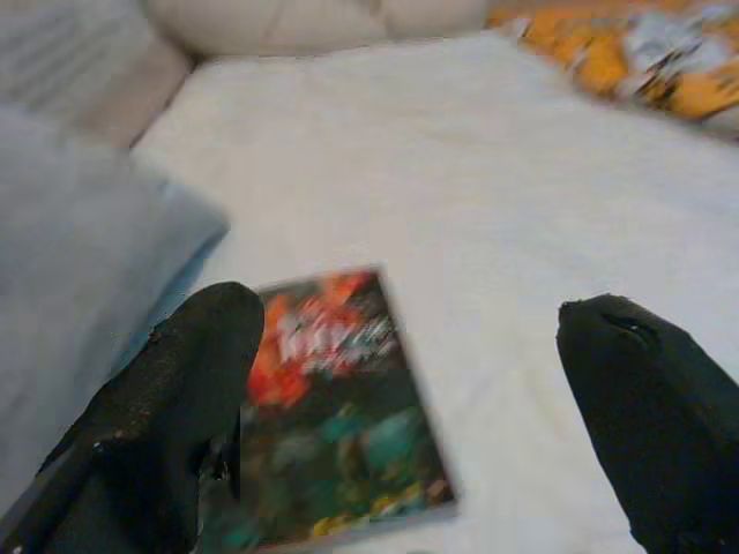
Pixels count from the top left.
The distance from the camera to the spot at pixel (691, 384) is 67 millimetres.
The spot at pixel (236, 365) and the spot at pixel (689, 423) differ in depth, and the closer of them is the spot at pixel (689, 423).
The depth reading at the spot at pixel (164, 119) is 775 millimetres.
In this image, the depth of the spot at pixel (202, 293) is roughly 92 millimetres.
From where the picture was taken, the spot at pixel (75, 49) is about 654 millimetres away.
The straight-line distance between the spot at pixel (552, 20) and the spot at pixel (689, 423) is 1220 millimetres.
